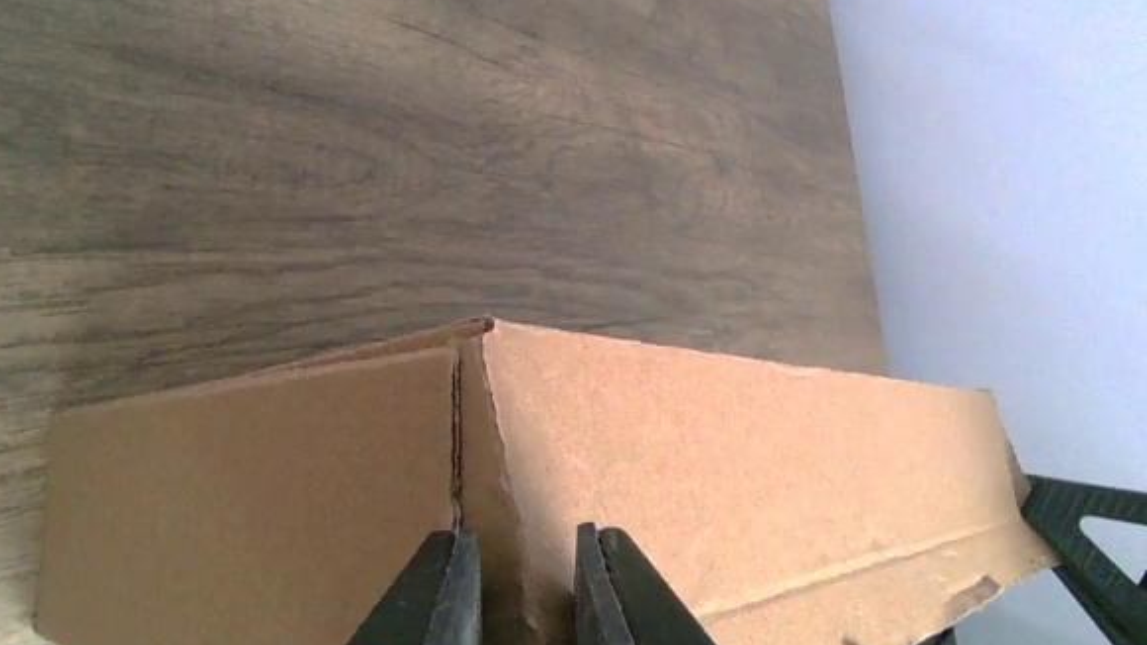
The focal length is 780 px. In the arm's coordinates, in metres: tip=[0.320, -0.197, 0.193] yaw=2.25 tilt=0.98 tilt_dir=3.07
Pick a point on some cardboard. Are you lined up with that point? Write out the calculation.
Cardboard: pixel (827, 513)
Where the gripper would land if it went straight down: (523, 573)
Gap right in the picture ≈ 0.097 m
Gap up in the picture ≈ 0.003 m
Picture right, in the arm's axes = (cos(yaw), sin(yaw)) = (cos(2.25), sin(2.25)) = (-0.628, 0.778)
Picture up, in the arm's axes = (-sin(yaw), cos(yaw)) = (-0.778, -0.628)
Move = gap right × picture right + gap up × picture up = 0.097 × (-0.628, 0.778) + 0.003 × (-0.778, -0.628) = (-0.063, 0.074) m
Target = tip + move = (0.320, -0.197) + (-0.063, 0.074) = (0.257, -0.123) m
Distance to move = √((-0.063)² + 0.074²) = 0.097 m
Lined up (within 0.02 m)? 0.097 ≥ 0.02, so no
